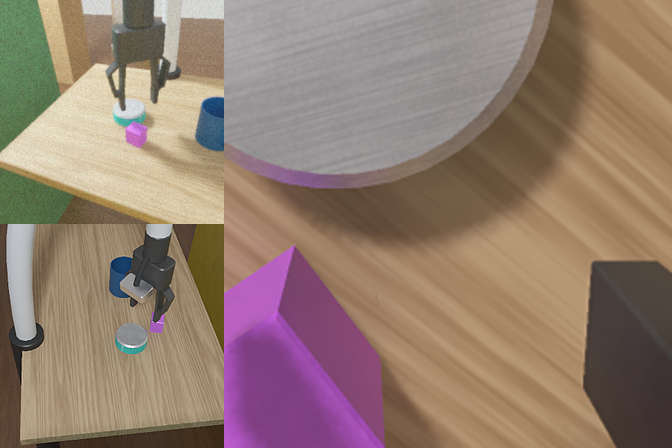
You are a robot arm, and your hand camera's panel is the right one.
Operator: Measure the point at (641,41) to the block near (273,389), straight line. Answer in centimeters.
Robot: About 11.4 centimeters, straight-line.
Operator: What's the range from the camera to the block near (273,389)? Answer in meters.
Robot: Somewhere near 0.151 meters.
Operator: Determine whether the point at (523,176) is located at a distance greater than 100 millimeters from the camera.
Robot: Yes.
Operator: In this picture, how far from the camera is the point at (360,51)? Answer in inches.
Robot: About 5.5 inches from the camera.
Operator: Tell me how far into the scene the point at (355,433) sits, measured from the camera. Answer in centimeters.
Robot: Approximately 15.6 centimeters.
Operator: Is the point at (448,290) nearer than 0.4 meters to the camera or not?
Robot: Yes.
